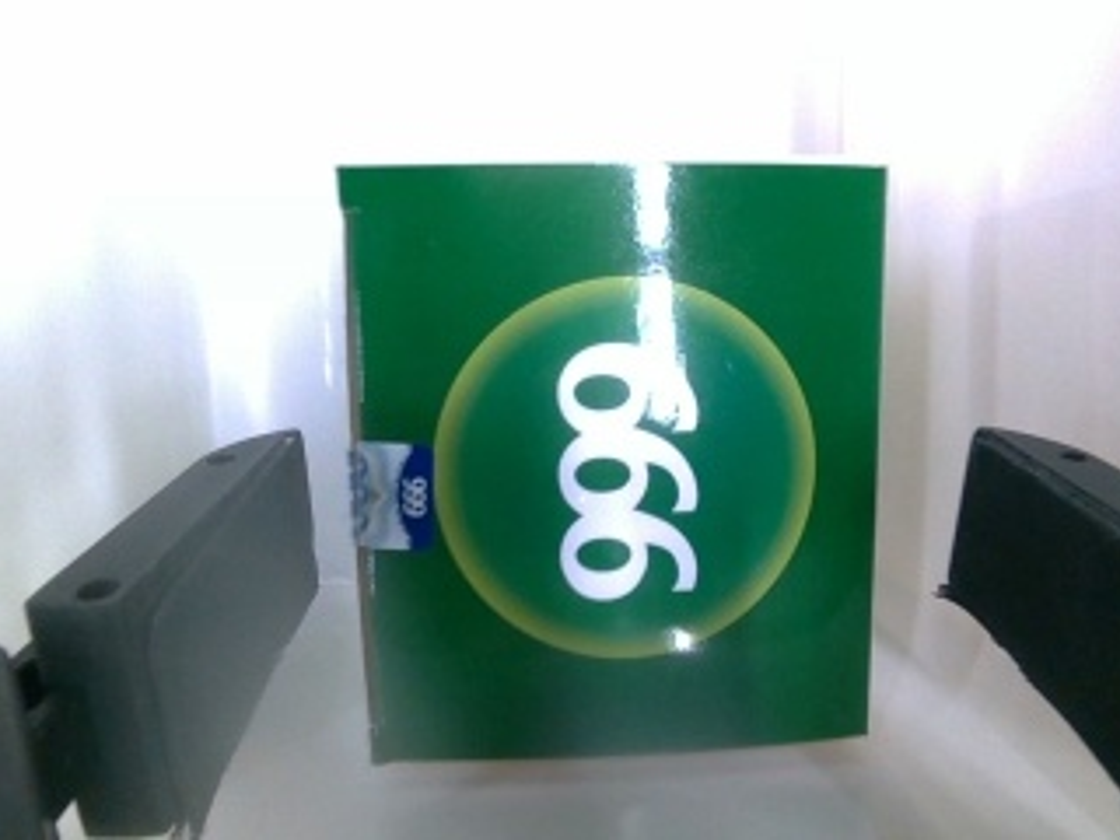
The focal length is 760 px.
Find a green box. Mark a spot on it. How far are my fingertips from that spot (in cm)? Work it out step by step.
Where the fingertips would meet: at (626, 463), depth ≈ 11.2 cm
Green box: at (614, 316), depth ≈ 10.2 cm
Ahead = object depth − fingertip depth = 10.2 − 11.2 = -1.0 cm
Right of the fingertips ≈ -0.2 cm
Down from the fingertips ≈ -2.0 cm
Straight-line distance = √(ahead² + right² + down²) = √((-1.0)² + (-0.2)² + (-2.0)²) = 2.2 cm
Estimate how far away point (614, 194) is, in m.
0.100
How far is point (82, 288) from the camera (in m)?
0.182
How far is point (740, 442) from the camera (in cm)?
10.5
